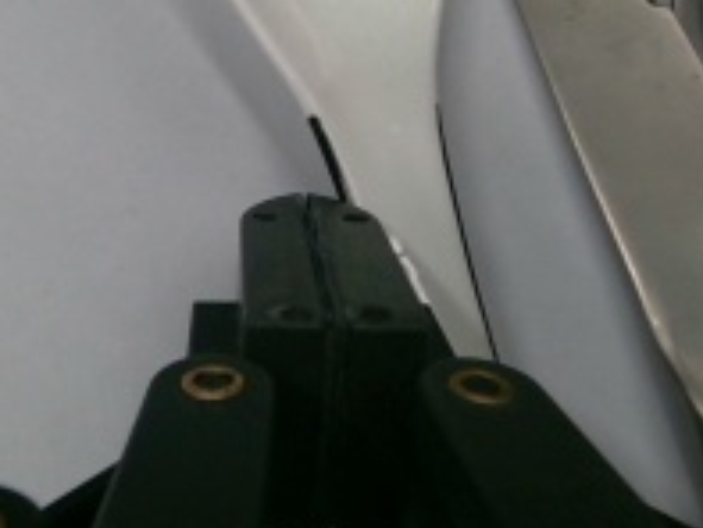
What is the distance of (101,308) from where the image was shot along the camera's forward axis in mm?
107

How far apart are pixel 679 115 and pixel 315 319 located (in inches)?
2.86

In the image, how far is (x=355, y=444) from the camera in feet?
0.242

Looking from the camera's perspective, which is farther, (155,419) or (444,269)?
(444,269)

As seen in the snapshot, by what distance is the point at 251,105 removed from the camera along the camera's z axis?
118mm

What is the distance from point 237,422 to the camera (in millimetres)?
63

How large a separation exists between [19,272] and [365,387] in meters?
0.061

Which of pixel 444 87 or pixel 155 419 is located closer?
pixel 155 419

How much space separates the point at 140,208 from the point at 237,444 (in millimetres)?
60

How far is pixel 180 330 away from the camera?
0.107 meters

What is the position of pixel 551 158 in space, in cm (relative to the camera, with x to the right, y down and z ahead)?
(2.9, -1.6, 12.0)

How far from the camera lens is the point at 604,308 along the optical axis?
11.4 cm

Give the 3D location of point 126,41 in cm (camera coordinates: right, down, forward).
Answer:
(-3.6, -3.6, 11.9)

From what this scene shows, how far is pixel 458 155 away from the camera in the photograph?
0.119 metres

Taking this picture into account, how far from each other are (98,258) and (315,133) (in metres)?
0.038

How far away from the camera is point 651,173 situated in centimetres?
11.5

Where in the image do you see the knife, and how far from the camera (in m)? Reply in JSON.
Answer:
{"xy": [612, 76], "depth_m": 0.120}
